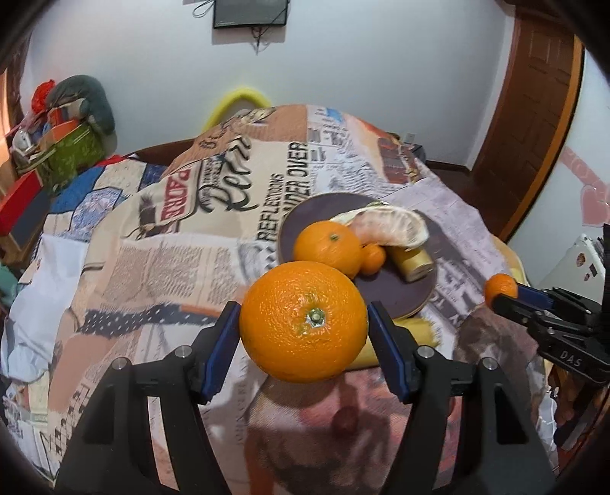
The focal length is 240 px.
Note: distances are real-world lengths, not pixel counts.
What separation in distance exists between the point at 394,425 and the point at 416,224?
19.8 centimetres

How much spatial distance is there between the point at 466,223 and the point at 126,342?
20.65 inches

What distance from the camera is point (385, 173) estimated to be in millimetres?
441

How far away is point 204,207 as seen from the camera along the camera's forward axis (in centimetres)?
30.1

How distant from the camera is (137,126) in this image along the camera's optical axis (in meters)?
1.060

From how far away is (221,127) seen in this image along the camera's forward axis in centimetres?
56.4

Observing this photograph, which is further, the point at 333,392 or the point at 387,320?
the point at 333,392

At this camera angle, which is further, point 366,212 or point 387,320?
point 366,212

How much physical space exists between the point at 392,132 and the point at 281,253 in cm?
171.2

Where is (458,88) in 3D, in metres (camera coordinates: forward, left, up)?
(1.273, -1.239, 1.279)

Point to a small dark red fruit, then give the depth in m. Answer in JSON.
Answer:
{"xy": [345, 421], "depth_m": 0.134}

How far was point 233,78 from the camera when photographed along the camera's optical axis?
3.469 ft

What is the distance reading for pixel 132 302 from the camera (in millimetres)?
207

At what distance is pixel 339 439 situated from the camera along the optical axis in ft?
0.426

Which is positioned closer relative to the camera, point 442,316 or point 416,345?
point 416,345

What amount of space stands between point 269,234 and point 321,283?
0.604 ft

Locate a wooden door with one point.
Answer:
(534,114)

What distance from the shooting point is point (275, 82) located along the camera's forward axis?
3.736 ft

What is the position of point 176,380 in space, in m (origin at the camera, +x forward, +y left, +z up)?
(0.057, 0.041, -0.043)

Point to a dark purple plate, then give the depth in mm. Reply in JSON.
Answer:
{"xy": [385, 289], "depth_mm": 244}
